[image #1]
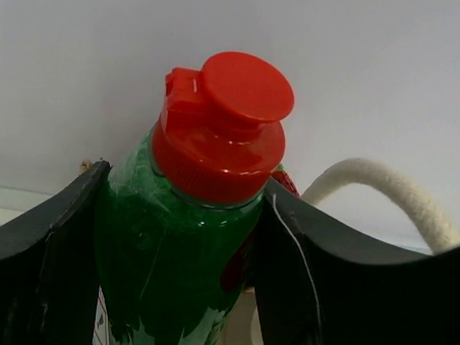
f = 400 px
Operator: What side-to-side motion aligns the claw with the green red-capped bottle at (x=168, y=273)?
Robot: left: 0.002 metres
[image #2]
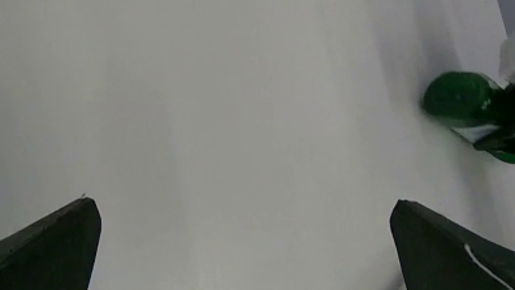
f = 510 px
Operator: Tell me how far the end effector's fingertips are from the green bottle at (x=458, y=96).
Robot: 0.448 metres
